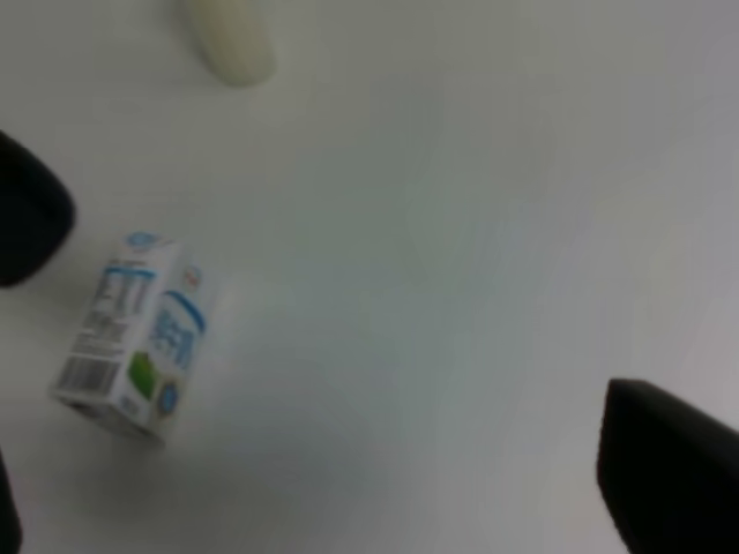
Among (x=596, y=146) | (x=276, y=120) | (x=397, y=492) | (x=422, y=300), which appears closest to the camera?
(x=397, y=492)

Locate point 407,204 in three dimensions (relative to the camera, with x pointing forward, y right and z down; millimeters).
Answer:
(483, 21, -60)

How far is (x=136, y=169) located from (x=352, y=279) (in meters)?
0.199

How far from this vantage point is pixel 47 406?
43.8cm

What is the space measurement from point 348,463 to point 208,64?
14.16 inches

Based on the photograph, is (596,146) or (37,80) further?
(37,80)

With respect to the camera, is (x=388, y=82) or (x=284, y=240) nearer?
(x=284, y=240)

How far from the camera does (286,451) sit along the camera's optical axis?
1.324ft

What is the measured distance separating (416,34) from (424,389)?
12.15 inches

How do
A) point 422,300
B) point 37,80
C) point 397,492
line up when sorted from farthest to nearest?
1. point 37,80
2. point 422,300
3. point 397,492

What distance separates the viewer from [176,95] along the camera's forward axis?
1.867ft

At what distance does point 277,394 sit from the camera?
423 millimetres

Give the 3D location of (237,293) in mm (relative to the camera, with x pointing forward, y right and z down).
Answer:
(463, -91, 1)

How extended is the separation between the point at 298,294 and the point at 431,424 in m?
0.123

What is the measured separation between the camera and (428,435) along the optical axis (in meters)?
0.398

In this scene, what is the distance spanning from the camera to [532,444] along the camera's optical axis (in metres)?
0.388

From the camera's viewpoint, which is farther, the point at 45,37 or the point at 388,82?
the point at 45,37

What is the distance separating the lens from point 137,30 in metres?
0.617

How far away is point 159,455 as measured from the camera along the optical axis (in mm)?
412

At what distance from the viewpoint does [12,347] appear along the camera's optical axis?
1.524ft

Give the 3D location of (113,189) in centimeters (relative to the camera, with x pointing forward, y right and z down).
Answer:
(52.5, -19.3, -7.5)

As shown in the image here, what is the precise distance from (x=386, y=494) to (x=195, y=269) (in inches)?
7.01

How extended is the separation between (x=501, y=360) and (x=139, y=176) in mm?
302
